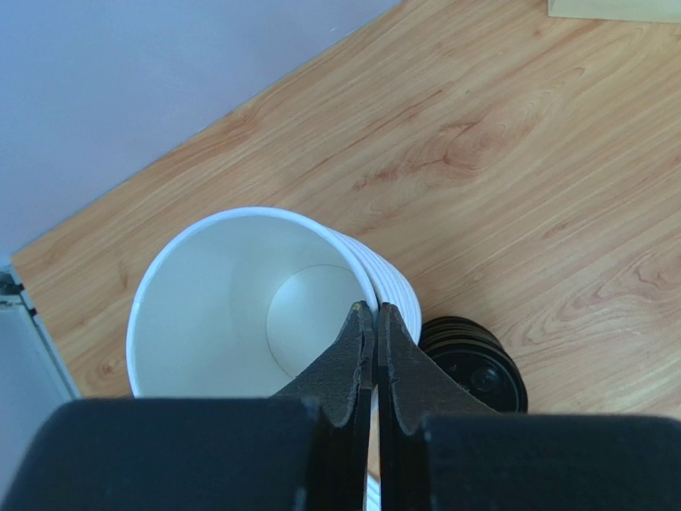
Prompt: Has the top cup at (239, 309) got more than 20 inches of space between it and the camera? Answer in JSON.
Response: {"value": false}

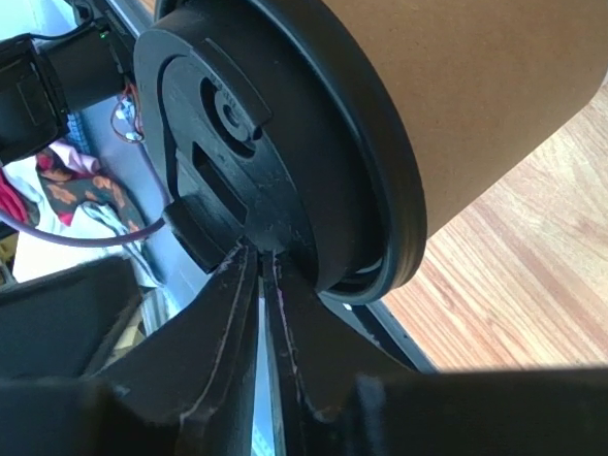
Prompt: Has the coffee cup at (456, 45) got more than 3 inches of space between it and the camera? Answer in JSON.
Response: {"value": true}

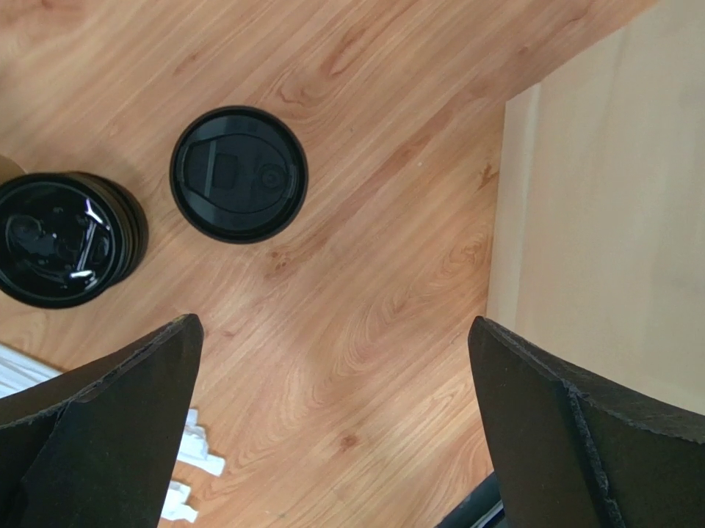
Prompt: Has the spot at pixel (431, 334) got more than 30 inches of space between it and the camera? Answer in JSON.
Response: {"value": false}

